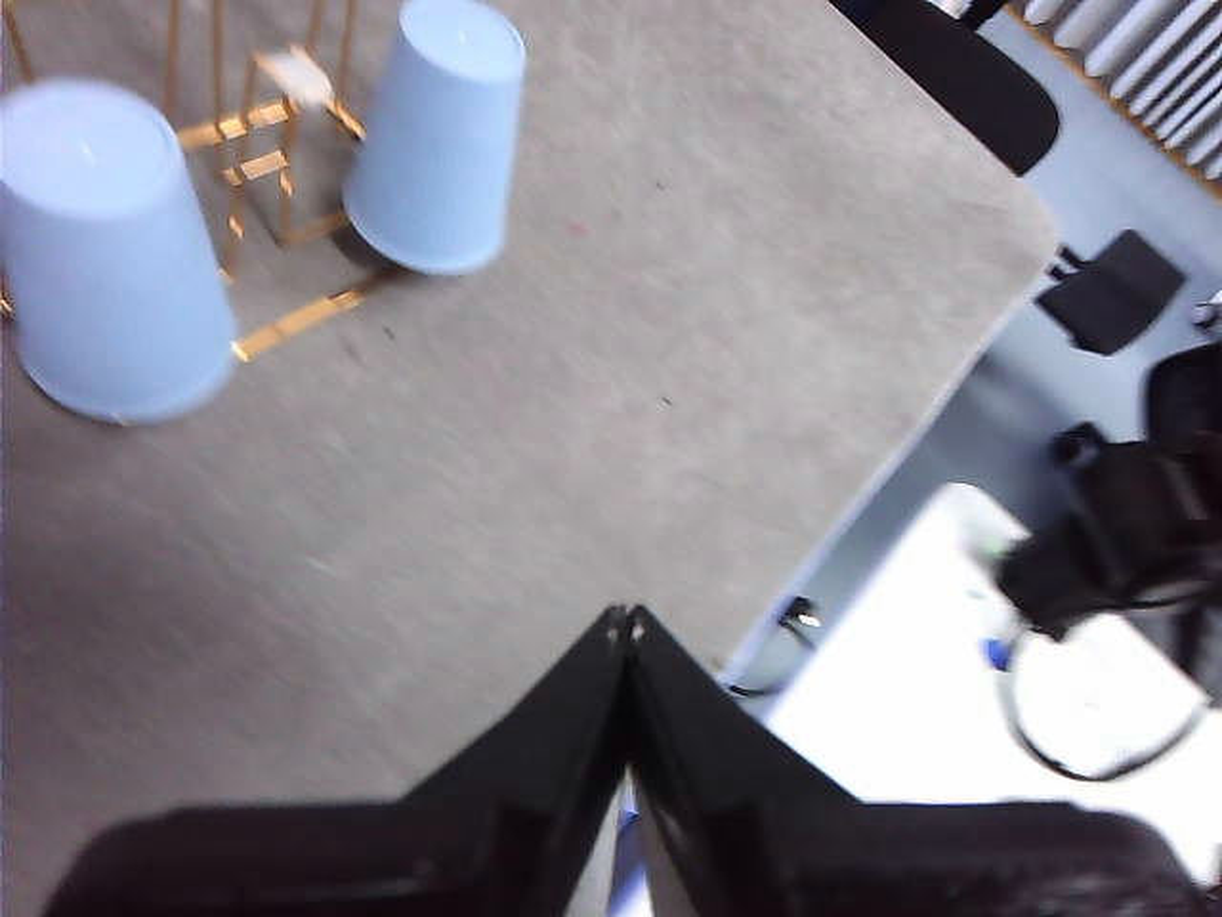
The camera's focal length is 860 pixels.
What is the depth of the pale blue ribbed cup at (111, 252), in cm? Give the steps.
Real size ≈ 13.3 cm
Endpoints: (84, 80), (139, 421)
Size in the image = √((139 - 84)² + (421 - 80)²) = 345 px
Distance from the camera = focal length × real size / size in the image = 860 × 13.3 / 345 = 33.2 cm
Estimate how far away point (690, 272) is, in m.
0.589
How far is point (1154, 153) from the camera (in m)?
2.694
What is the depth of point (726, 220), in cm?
63.0
